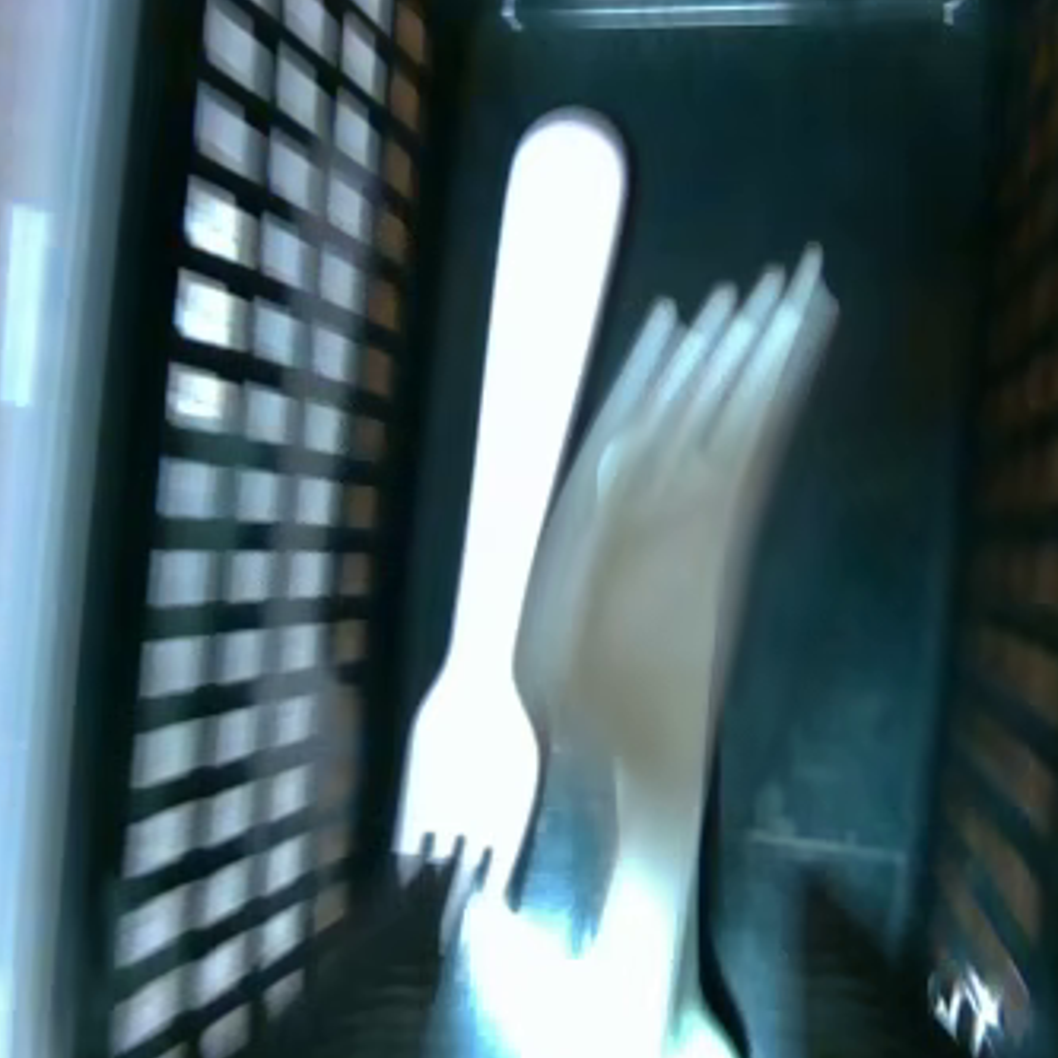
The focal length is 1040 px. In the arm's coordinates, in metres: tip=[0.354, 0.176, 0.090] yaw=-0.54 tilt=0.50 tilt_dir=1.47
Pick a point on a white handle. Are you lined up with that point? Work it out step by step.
White handle: pixel (563, 204)
Spot straight below the gripper: (729, 771)
Offset right in the image: about -0.029 m
Offset up in the image: about 0.101 m
Image right, in the arm's axes = (cos(yaw), sin(yaw)) = (cos(-0.54), sin(-0.54)) = (0.858, -0.514)
Image up, in the arm's axes = (-sin(yaw), cos(yaw)) = (0.514, 0.858)
Move = offset right * image right + offset up * image up = -0.029 * (0.858, -0.514) + 0.101 * (0.514, 0.858) = (0.027, 0.102) m
New position = tip + move = (0.354, 0.176) + (0.027, 0.102) = (0.381, 0.278) m
Length of the move = sqrt(0.027^2 + 0.102^2) = 0.106 m
Lined up (within 0.02 m)? 0.106 >= 0.02, so no
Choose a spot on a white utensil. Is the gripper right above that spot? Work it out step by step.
White utensil: pixel (471, 770)
Spot straight below the gripper: (729, 771)
Offset right in the image: about -0.046 m
Offset up in the image: about -0.002 m
Image right, in the arm's axes = (cos(yaw), sin(yaw)) = (cos(-0.54), sin(-0.54)) = (0.858, -0.514)
Image up, in the arm's axes = (-sin(yaw), cos(yaw)) = (0.514, 0.858)
Move = offset right * image right + offset up * image up = -0.046 * (0.858, -0.514) + (-0.002) * (0.514, 0.858) = (-0.040, 0.022) m
New position = tip + move = (0.354, 0.176) + (-0.040, 0.022) = (0.314, 0.198) m
Length of the move = sqrt((-0.040)^2 + 0.022^2) = 0.046 m
Lined up (within 0.02 m)? 0.046 >= 0.02, so no
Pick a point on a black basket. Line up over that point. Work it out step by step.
Black basket: pixel (957, 135)
Spot straight below the gripper: (729, 771)
Offset right in the image: about 0.039 m
Offset up in the image: about 0.110 m
Image right, in the arm's axes = (cos(yaw), sin(yaw)) = (cos(-0.54), sin(-0.54)) = (0.858, -0.514)
Image up, in the arm's axes = (-sin(yaw), cos(yaw)) = (0.514, 0.858)
Move = offset right * image right + offset up * image up = 0.039 * (0.858, -0.514) + 0.110 * (0.514, 0.858) = (0.090, 0.074) m
New position = tip + move = (0.354, 0.176) + (0.090, 0.074) = (0.444, 0.250) m
Length of the move = sqrt(0.090^2 + 0.074^2) = 0.117 m
Lined up before the move (within 0.02 m)? 0.117 >= 0.02, so no
